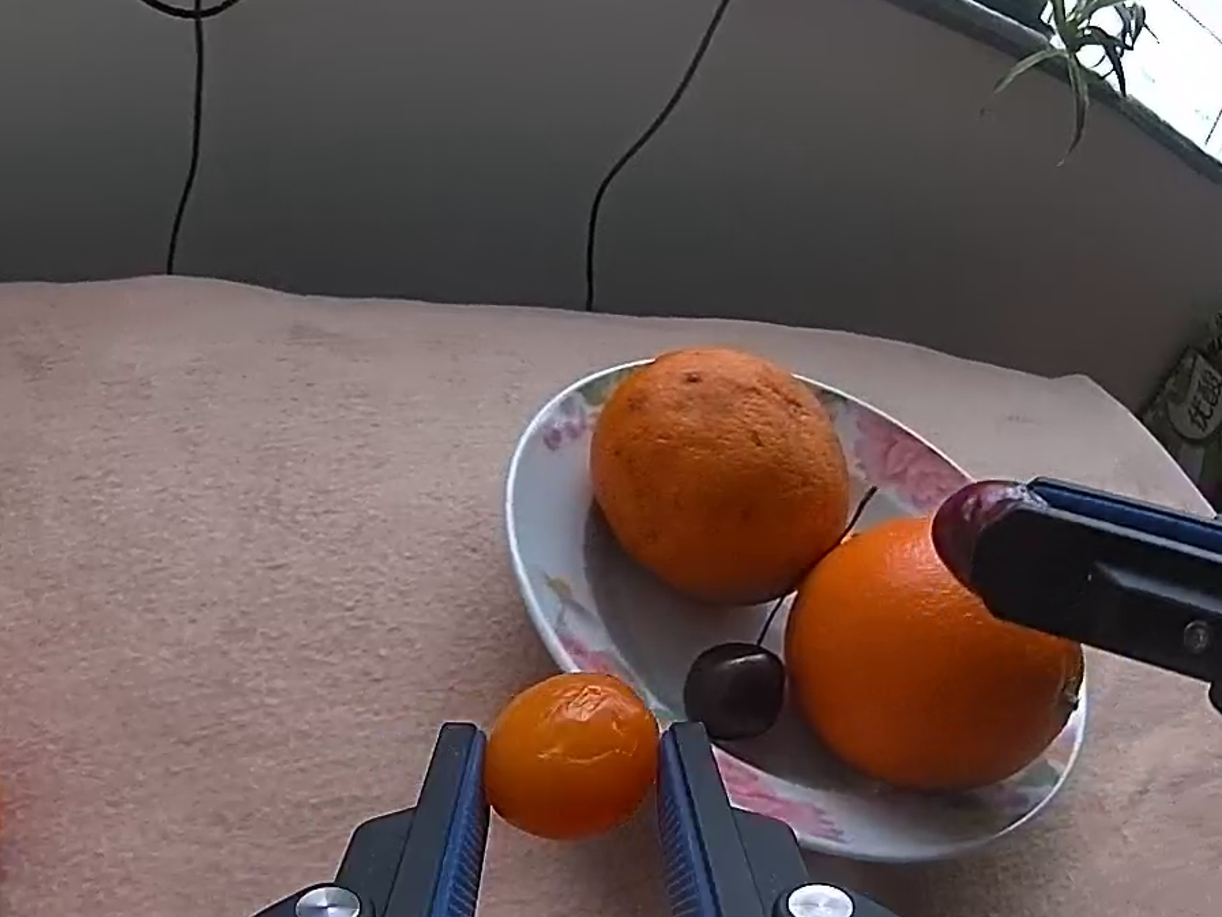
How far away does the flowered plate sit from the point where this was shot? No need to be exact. roughly 166 mm
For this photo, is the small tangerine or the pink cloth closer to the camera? the small tangerine
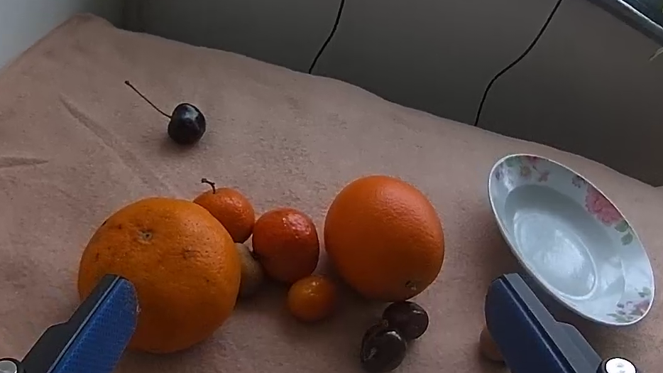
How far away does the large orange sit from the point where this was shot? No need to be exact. roughly 161 mm
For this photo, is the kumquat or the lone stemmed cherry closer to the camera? the kumquat
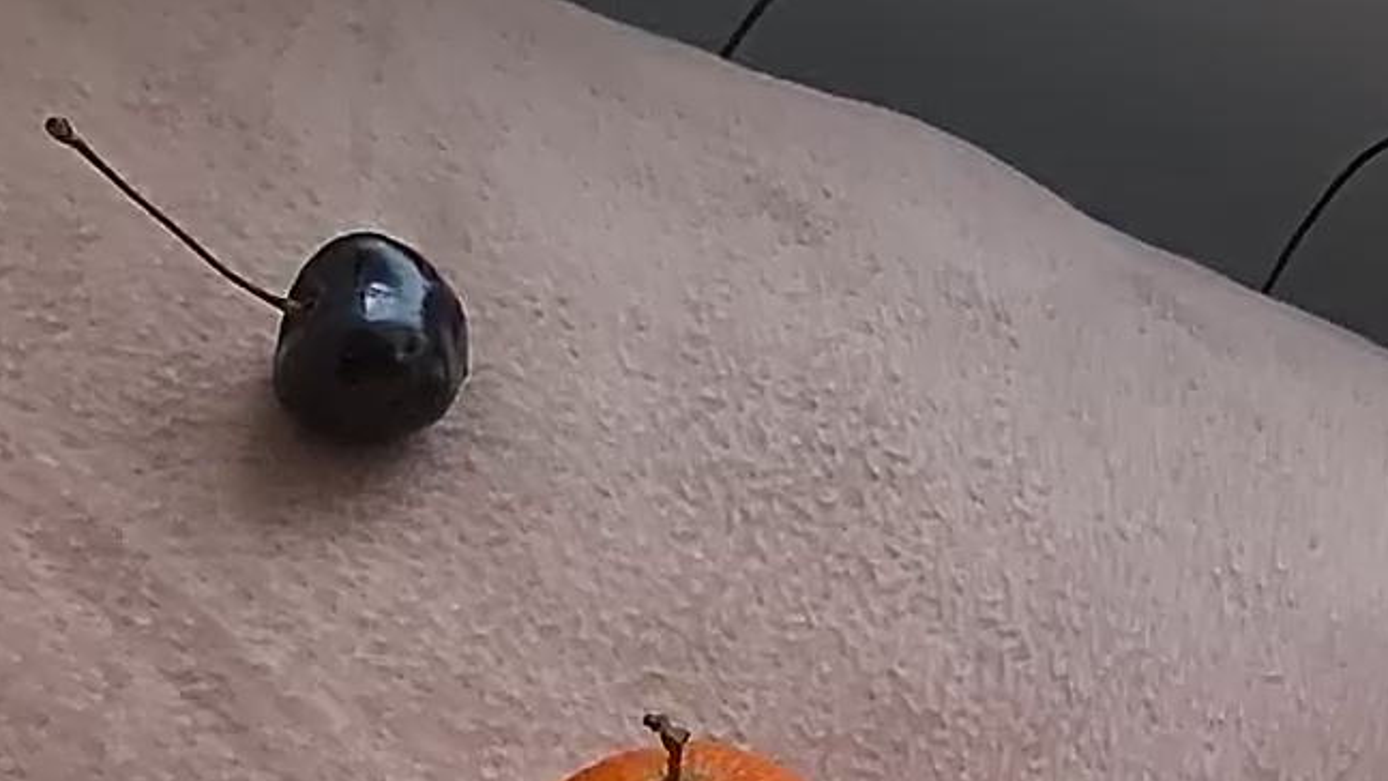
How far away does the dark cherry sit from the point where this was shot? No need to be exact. roughly 163 mm
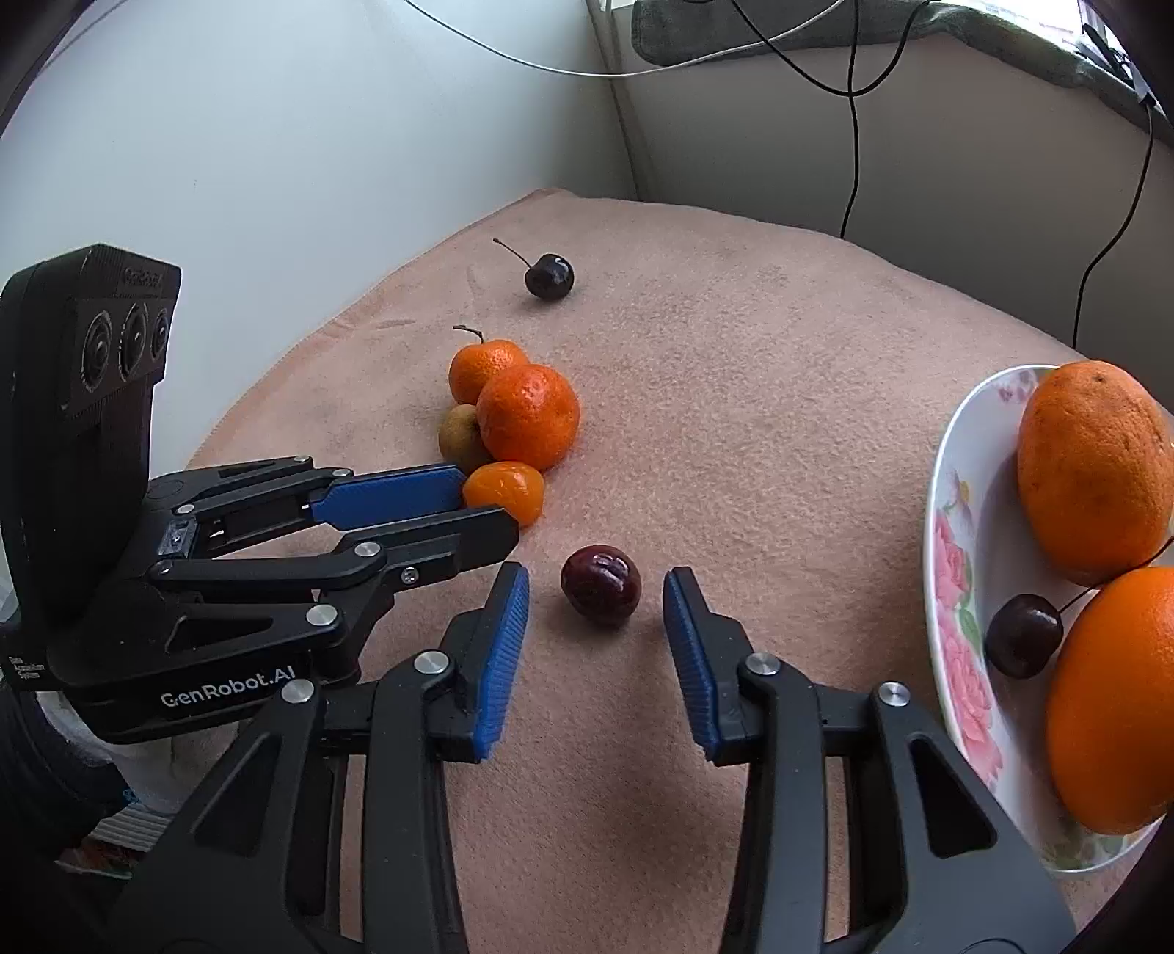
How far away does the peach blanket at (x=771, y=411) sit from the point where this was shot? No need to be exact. roughly 165 mm
